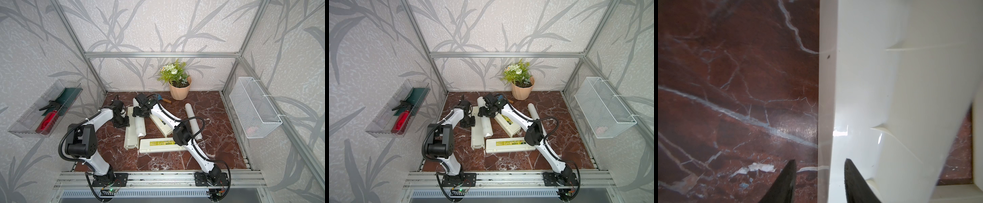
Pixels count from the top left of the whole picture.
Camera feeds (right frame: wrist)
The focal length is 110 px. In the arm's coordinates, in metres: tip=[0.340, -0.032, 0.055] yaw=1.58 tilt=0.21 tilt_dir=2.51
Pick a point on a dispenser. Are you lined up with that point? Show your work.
Dispenser: at (860, 88)
Where the gripper would land: (815, 133)
Error right in the picture: about 0.050 m
Error up in the picture: about 0.052 m
Picture right, in the arm's axes = (cos(yaw), sin(yaw)) = (cos(1.58), sin(1.58)) = (-0.009, 1.000)
Picture up, in the arm's axes = (-sin(yaw), cos(yaw)) = (-1.000, -0.009)
Move = error right * picture right + error up * picture up = 0.050 * (-0.009, 1.000) + 0.052 * (-1.000, -0.009) = (-0.052, 0.050) m
New position = tip + move = (0.340, -0.032) + (-0.052, 0.050) = (0.288, 0.018) m
Length of the move = sqrt((-0.052)^2 + 0.050^2) = 0.072 m
Lined up (within 0.02 m)? 0.072 >= 0.02, so no
